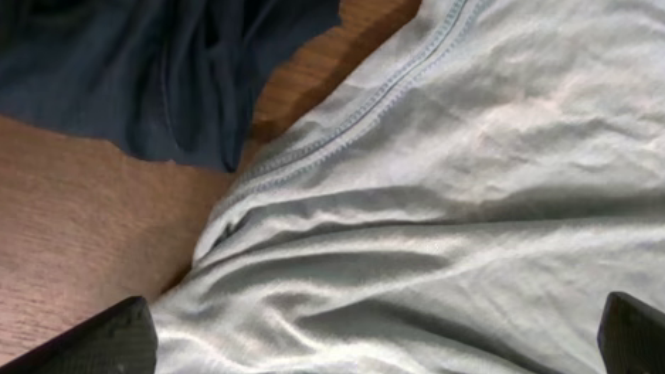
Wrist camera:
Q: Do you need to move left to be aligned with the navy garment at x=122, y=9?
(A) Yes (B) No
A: (A) Yes
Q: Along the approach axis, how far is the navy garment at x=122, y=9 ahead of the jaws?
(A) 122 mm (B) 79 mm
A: (B) 79 mm
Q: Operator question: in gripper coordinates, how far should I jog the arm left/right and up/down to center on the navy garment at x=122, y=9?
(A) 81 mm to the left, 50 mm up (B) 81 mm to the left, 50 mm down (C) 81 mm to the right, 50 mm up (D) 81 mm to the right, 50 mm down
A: (A) 81 mm to the left, 50 mm up
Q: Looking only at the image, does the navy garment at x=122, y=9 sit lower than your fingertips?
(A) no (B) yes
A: (A) no
